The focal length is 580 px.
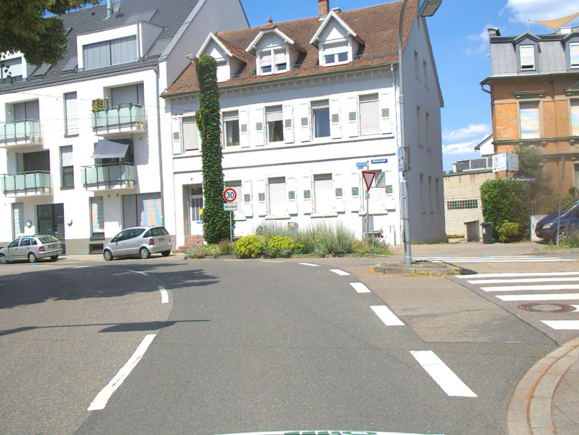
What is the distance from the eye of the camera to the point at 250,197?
31.2 meters

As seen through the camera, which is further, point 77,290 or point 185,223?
point 185,223

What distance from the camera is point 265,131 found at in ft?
102

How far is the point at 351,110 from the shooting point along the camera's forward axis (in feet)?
95.6

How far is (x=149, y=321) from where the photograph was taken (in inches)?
337

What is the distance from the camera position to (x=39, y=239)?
3296 cm

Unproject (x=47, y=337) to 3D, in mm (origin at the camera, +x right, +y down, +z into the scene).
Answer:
(-3153, 1488, 7694)

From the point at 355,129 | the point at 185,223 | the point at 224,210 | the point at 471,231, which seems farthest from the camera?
the point at 471,231

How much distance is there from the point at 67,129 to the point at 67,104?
1.45 m

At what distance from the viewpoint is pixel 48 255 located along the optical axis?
107 ft

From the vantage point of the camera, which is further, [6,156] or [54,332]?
[6,156]

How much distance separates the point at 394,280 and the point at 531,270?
9.91 ft

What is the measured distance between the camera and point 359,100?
29.1 meters

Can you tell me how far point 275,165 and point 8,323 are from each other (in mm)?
22356

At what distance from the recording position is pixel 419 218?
3130 centimetres

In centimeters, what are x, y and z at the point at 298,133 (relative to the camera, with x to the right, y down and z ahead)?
(48, -413, 3023)

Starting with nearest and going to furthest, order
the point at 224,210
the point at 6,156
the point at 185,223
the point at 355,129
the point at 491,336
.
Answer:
the point at 491,336, the point at 224,210, the point at 355,129, the point at 185,223, the point at 6,156

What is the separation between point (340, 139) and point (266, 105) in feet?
14.9

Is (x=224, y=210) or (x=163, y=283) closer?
(x=163, y=283)

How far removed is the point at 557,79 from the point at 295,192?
14730 millimetres

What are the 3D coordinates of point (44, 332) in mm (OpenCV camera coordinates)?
(-3319, 1483, 7973)

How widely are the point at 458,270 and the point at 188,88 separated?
2333 centimetres

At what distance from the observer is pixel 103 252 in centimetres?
3533
